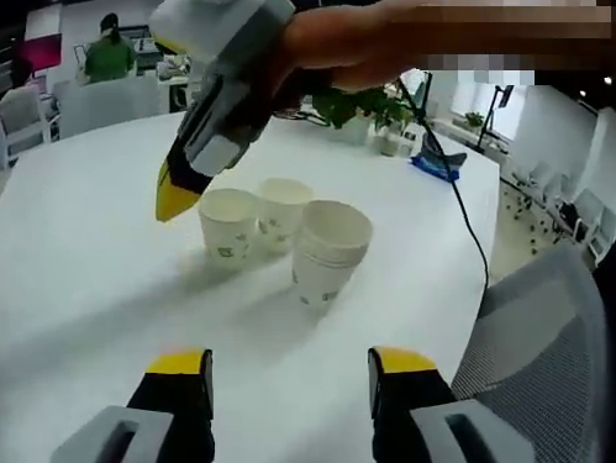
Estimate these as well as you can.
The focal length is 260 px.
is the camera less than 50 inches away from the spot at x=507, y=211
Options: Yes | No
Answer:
No
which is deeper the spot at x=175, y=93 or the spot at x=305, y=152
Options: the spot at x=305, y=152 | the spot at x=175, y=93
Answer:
the spot at x=175, y=93
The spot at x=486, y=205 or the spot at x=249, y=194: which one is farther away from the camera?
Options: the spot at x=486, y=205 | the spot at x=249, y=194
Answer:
the spot at x=486, y=205
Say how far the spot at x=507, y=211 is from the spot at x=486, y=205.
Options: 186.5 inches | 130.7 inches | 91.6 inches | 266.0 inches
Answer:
130.7 inches
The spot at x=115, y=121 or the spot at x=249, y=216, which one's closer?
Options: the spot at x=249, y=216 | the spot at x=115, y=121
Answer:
the spot at x=249, y=216
